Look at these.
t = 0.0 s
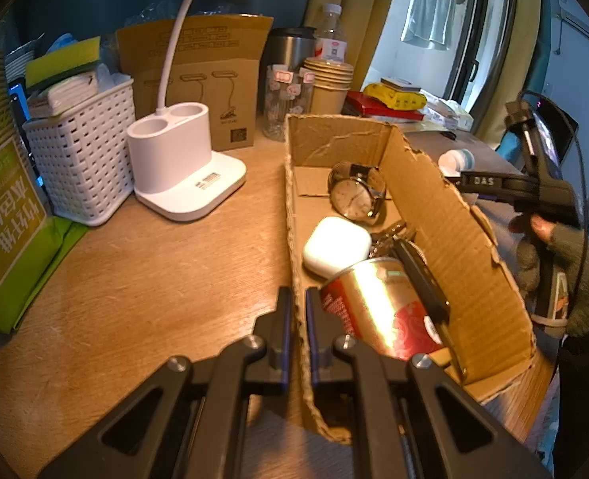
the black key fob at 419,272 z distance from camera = 14.6cm
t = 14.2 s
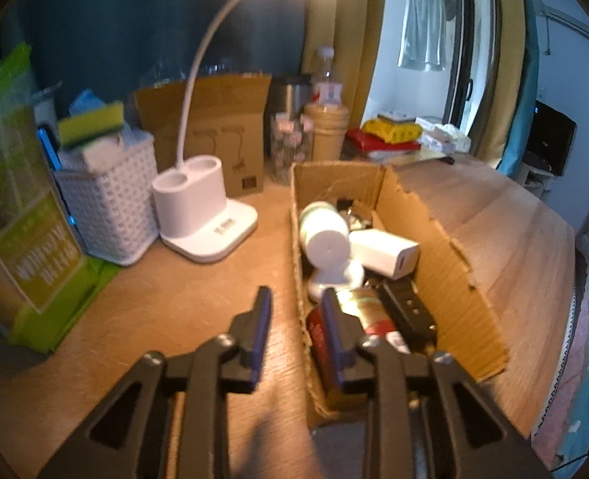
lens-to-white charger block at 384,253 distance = 19.7cm
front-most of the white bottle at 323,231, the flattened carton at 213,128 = The white bottle
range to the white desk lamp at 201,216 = 25.9cm
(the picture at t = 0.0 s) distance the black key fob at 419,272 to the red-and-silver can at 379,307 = 6.6cm
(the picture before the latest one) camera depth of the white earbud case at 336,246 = 16.9cm
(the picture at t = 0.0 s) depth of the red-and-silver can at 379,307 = 10.0cm
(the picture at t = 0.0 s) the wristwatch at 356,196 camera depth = 20.6cm
